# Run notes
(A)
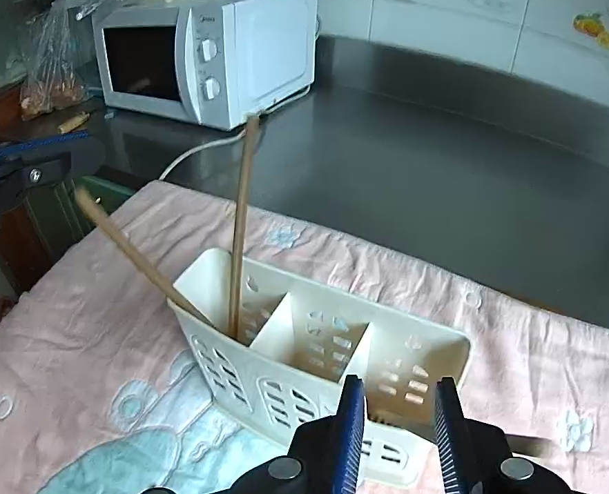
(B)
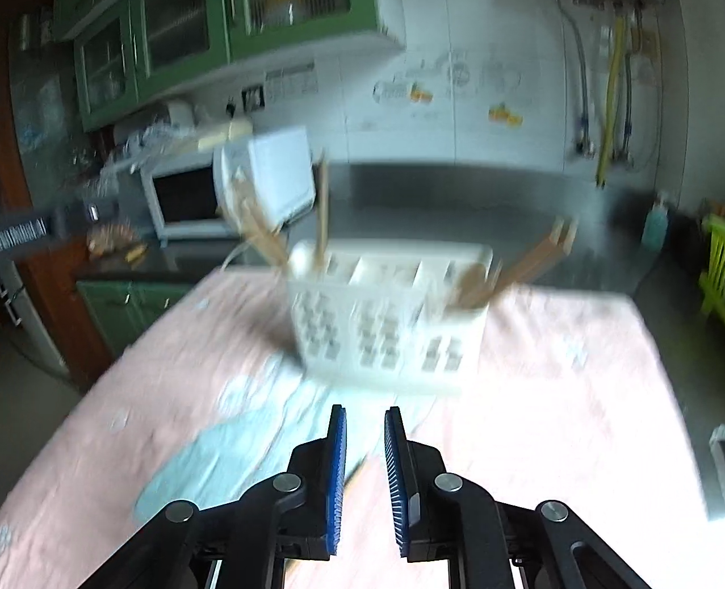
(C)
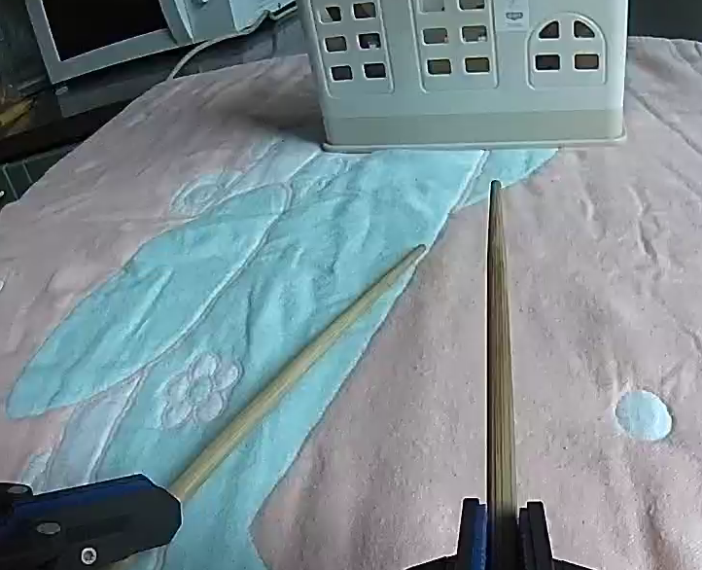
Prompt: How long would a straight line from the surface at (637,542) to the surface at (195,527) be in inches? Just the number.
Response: 5.6

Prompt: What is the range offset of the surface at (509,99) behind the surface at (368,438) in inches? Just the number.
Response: 5.1

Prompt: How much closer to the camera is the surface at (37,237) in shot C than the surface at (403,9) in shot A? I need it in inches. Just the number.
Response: 15.8

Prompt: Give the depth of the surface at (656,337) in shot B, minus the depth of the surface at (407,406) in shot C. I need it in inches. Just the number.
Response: 7.9

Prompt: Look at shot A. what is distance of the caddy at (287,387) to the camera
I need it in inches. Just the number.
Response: 9.9

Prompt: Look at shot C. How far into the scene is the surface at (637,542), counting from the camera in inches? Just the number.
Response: 5.7

